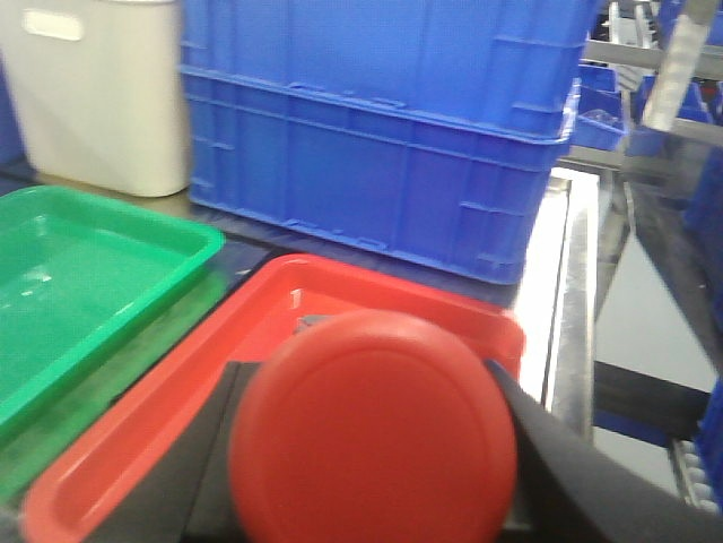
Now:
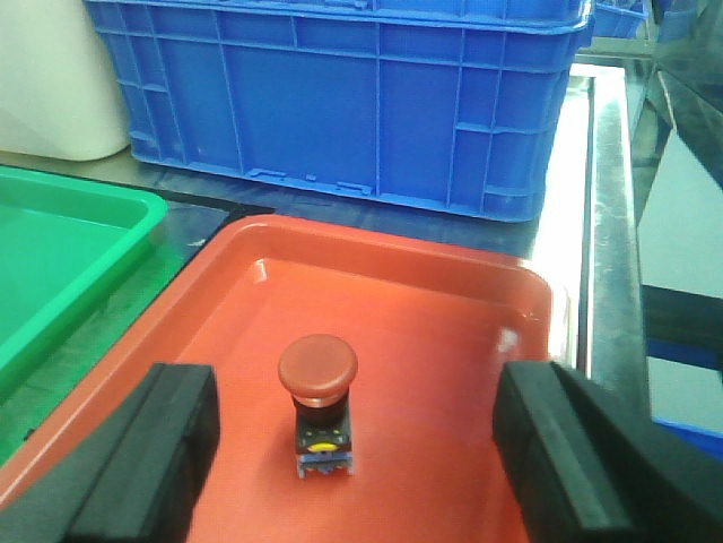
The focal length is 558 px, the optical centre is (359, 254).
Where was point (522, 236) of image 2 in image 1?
[505, 296]
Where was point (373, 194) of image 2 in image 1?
[387, 249]
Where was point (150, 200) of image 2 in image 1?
[211, 234]
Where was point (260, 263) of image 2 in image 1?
[296, 292]
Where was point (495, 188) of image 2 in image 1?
[486, 255]
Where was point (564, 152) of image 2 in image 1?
[543, 236]
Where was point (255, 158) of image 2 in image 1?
[294, 211]
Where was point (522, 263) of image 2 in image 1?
[504, 312]
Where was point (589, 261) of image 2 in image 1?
[556, 319]
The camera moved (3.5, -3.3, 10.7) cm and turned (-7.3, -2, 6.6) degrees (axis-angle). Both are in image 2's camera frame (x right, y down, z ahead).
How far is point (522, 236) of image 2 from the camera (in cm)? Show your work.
Same point in image 1: (505, 296)
Lens distortion: small
Corrected for the turn = (505, 296) rotated by (7.3, 2, -6.6) degrees = (526, 207)
Shift in y = 207 − 236 = -29 px
Pixels from centre = 207 − 254 = -47 px
Depth = (focal length × move down − pixels from centre × move ahead) / shift = (558 × (-3.3) − (-47) × 10.7) / (-29) = (-1841.4 − (-502.9)) / (-29) = -1338.5 / (-29) = 46.2 cm
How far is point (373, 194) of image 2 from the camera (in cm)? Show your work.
Same point in image 1: (387, 249)
Lens distortion: small
Corrected for the turn = (387, 249) rotated by (7.3, 2, -6.6) degrees = (402, 173)
Shift in x = 402 − 373 = 29 px
Pixels from centre = 402 − 359 = 43 px
Depth = (focal length × move right − pixels from centre × move ahead) / shift = (558 × 3.5 − 43 × 10.7) / 29 = (1953 − 460.1) / 29 = 1492.9 / 29 = 51.5 cm
